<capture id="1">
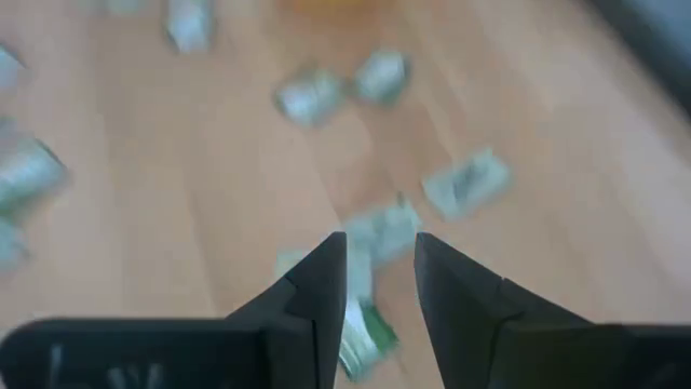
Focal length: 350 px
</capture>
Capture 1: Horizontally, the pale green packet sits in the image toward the right.
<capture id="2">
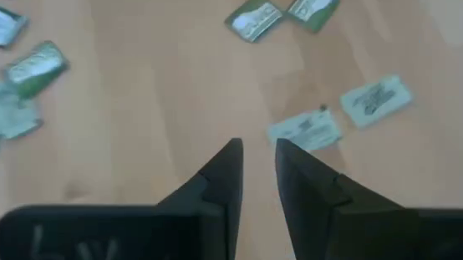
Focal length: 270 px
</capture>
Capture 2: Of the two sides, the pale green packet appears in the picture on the right.
